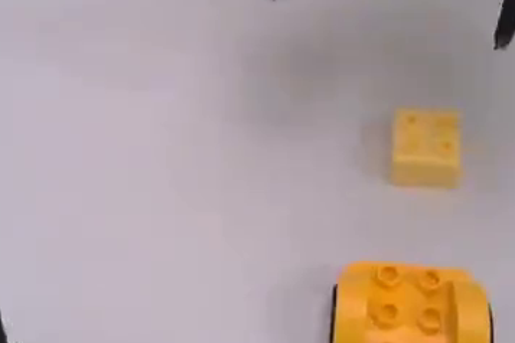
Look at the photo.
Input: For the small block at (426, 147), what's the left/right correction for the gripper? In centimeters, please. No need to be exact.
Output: right: 7
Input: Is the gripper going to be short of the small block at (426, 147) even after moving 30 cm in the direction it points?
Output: no
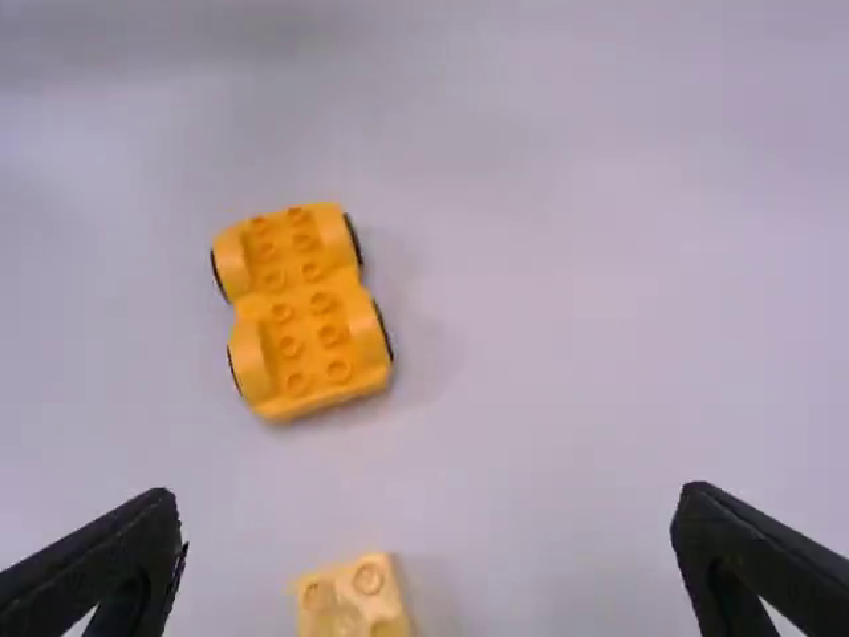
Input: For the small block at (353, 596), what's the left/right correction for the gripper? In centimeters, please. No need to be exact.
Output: left: 2
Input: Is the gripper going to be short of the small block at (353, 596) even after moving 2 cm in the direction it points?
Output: yes
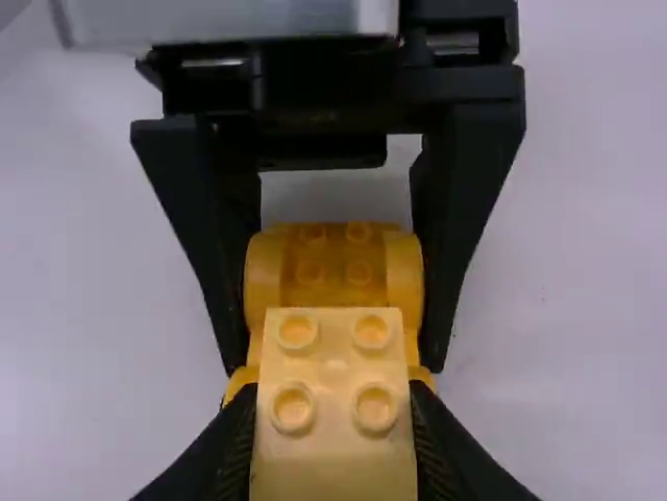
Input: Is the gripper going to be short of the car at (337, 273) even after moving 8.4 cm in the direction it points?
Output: no
